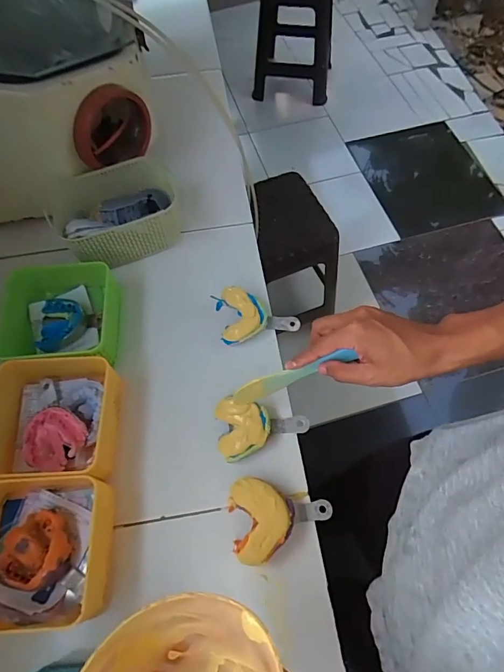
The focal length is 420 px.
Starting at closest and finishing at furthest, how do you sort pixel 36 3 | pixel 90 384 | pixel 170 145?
pixel 90 384 → pixel 36 3 → pixel 170 145

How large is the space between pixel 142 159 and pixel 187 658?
0.579 metres

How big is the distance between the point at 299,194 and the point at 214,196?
1.410ft

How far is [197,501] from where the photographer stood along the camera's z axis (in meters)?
0.506

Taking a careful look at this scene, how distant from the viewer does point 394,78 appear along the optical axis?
2.093 m

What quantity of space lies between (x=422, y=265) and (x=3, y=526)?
1.507m

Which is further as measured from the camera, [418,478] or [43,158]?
[43,158]

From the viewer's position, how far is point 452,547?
1.029 ft

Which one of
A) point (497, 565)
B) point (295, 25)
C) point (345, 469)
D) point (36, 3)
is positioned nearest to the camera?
point (497, 565)

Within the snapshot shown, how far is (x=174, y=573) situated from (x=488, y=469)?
0.348 m

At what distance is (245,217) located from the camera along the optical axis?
2.648 ft

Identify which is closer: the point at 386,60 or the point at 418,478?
the point at 418,478

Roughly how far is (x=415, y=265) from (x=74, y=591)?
1.490 metres

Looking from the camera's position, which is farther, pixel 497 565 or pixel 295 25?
pixel 295 25

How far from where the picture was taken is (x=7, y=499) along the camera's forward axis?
0.462 meters

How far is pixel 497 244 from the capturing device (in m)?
1.595

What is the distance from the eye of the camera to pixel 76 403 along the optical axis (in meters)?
0.493

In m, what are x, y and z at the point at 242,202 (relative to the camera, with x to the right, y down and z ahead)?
(-0.018, -0.252, 0.787)

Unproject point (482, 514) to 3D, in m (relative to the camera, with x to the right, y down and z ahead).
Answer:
(0.168, 0.130, 0.302)

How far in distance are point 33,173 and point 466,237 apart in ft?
5.047

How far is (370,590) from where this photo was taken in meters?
0.381

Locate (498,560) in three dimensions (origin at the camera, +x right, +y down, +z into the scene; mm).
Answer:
(142, 129, 240)

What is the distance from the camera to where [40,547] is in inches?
16.47
